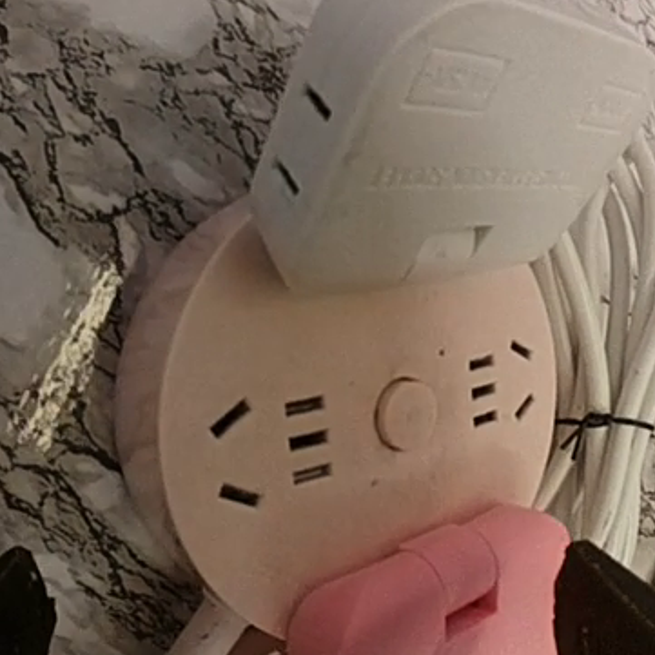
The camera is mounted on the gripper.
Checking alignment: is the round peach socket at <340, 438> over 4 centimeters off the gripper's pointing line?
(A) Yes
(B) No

(B)

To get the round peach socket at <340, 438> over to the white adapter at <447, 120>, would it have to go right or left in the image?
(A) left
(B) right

(B)

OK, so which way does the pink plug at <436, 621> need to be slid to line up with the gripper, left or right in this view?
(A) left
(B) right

(A)

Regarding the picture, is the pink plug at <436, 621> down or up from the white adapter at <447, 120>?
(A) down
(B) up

(A)

